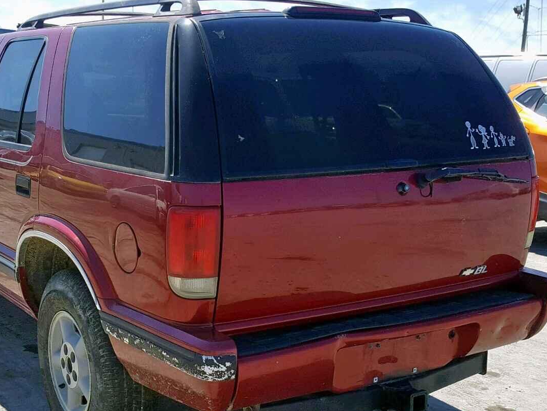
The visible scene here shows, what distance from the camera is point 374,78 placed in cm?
320

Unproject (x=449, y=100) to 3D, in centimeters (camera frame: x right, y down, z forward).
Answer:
(76, -45, 341)

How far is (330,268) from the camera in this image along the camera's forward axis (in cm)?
291

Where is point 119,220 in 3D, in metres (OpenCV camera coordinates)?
(-0.59, 0.06, 2.92)

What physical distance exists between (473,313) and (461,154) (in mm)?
671

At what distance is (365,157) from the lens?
3.02 m

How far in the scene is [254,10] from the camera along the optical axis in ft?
10.7

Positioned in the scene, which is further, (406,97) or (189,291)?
(406,97)

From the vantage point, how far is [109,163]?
3.06 meters

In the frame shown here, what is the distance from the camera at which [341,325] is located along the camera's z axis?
2.95 meters

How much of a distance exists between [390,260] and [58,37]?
193 centimetres

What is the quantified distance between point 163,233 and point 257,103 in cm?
59

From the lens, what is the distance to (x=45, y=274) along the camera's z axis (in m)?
3.84

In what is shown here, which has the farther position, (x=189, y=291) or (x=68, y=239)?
(x=68, y=239)

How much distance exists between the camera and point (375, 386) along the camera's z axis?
9.91ft

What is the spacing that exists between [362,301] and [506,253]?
0.83m

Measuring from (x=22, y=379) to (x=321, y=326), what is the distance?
211cm

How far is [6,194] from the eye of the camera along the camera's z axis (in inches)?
154

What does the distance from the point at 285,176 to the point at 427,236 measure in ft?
2.37

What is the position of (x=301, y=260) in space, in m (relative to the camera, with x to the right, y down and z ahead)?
(0.10, 0.20, 2.83)

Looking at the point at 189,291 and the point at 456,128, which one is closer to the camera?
the point at 189,291
